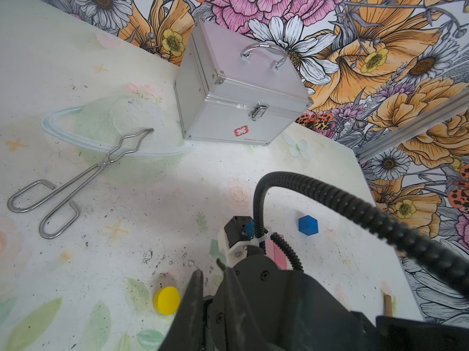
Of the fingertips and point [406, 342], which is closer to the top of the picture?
The fingertips are nearer the top of the picture than point [406, 342].
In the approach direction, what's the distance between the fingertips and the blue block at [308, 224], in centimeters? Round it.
Around 28 cm to go.
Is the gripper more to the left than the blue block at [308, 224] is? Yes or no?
yes
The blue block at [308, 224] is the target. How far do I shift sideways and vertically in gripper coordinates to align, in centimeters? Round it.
It's 22 cm to the right and 22 cm down in the gripper's frame.
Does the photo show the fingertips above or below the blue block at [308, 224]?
In the photo, the fingertips are below the blue block at [308, 224].
